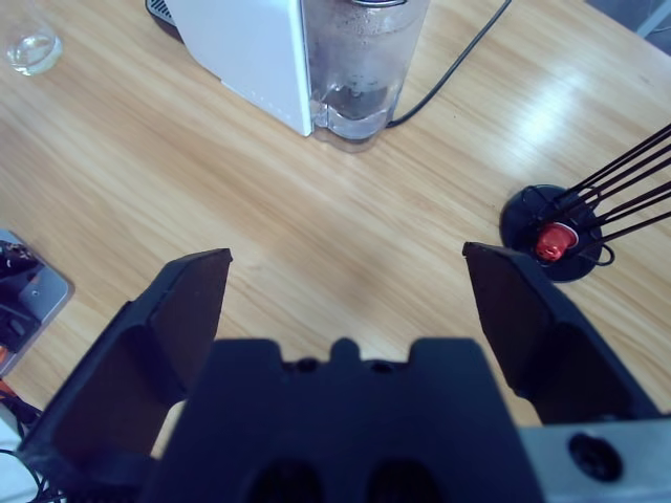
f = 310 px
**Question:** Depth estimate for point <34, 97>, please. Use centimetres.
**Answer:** 35.1 cm.

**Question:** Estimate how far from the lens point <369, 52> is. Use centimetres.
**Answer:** 22.6 cm.

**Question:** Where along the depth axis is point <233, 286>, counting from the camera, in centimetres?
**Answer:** 31.3 cm.

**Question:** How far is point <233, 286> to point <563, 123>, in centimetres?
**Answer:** 43.0 cm.

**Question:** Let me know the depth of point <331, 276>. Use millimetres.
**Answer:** 320 mm.

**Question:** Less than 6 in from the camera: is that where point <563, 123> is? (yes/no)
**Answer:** No.

